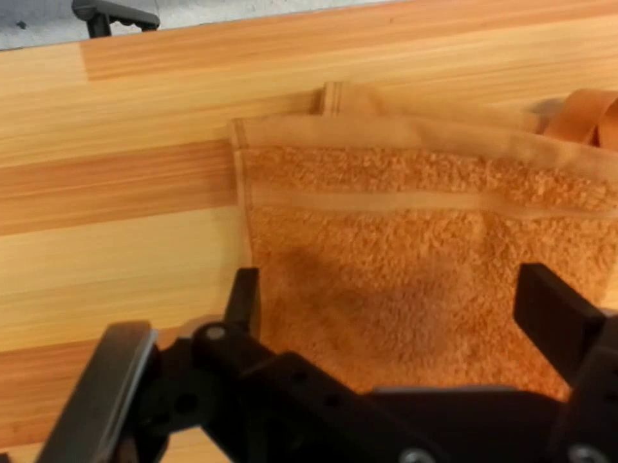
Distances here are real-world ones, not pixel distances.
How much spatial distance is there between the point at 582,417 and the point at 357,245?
0.433 feet

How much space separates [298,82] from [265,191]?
47mm

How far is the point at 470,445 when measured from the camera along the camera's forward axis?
0.079m

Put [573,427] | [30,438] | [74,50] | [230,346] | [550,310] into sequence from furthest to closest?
[30,438] → [74,50] → [550,310] → [230,346] → [573,427]

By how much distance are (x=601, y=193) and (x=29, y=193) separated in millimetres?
246

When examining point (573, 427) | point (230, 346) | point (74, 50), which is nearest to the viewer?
point (573, 427)

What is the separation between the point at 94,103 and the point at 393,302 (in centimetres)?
15.5

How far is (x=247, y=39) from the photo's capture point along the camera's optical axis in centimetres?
18.9

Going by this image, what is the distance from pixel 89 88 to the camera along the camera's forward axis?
19.3 centimetres

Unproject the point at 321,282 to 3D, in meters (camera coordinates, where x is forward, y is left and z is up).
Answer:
(0.212, -0.006, -0.023)

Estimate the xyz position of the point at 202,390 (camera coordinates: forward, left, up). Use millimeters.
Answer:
(104, 23, -35)

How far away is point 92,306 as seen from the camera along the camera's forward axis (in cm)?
23.1

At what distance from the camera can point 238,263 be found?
0.733ft

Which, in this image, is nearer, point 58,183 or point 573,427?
point 573,427

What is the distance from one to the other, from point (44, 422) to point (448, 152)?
9.85 inches

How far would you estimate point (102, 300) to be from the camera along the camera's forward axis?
0.754 feet

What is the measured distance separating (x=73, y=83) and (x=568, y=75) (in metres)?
0.207

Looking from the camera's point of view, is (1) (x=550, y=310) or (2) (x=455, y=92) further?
(2) (x=455, y=92)

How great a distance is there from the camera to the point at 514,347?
225mm

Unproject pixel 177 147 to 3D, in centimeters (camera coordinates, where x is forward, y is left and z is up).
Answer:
(20.2, 5.6, 3.6)

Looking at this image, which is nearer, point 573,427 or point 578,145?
point 573,427

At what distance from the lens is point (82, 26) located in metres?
0.703

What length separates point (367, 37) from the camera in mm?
192
